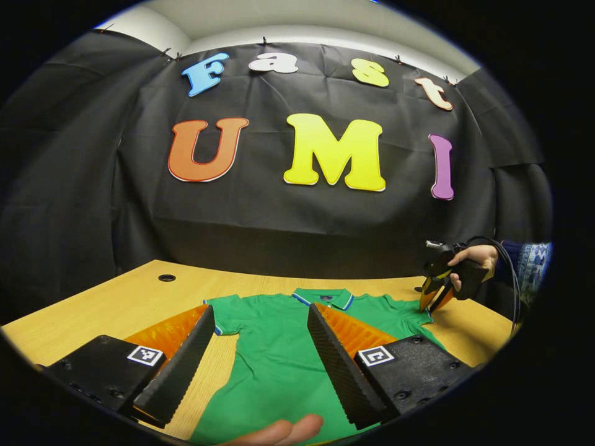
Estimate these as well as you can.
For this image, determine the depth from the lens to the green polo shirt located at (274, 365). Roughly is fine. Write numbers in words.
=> Twenty-two centimetres
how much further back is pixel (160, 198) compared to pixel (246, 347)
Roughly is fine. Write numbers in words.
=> Thirty-two centimetres
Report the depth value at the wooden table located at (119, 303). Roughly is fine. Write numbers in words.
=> Twenty-six centimetres
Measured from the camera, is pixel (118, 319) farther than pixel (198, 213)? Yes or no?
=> No
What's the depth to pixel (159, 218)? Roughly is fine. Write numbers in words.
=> Fifty-eight centimetres
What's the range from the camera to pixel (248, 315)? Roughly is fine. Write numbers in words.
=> Thirty-six centimetres
